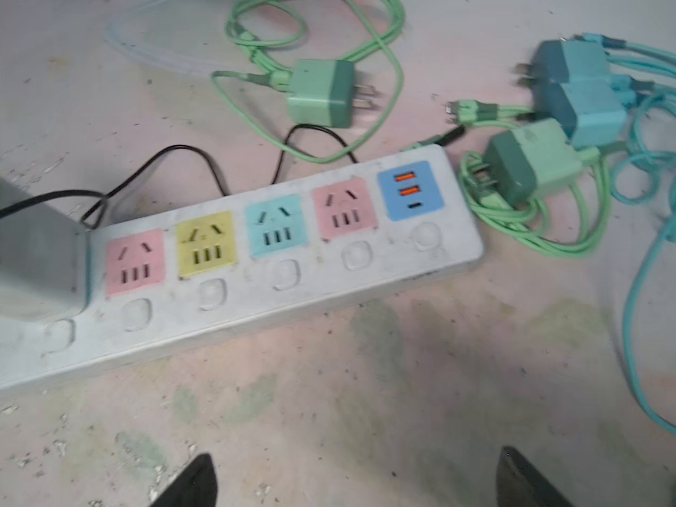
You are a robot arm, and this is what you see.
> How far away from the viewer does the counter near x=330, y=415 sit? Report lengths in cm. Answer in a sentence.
From where the picture was taken, the counter near x=330, y=415 is about 20.4 cm away.
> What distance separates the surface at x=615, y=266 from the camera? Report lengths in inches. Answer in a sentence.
The camera is separated from the surface at x=615, y=266 by 8.8 in.
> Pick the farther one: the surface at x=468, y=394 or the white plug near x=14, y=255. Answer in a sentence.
Ranking the surface at x=468, y=394 and the white plug near x=14, y=255 by depth, the farther comes out as the surface at x=468, y=394.
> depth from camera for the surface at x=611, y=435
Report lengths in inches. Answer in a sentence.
The depth of the surface at x=611, y=435 is 7.4 in.
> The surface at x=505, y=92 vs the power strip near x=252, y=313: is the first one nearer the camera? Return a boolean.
false
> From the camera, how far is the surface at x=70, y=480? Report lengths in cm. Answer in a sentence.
The estimated depth of the surface at x=70, y=480 from the camera is 20.2 cm.
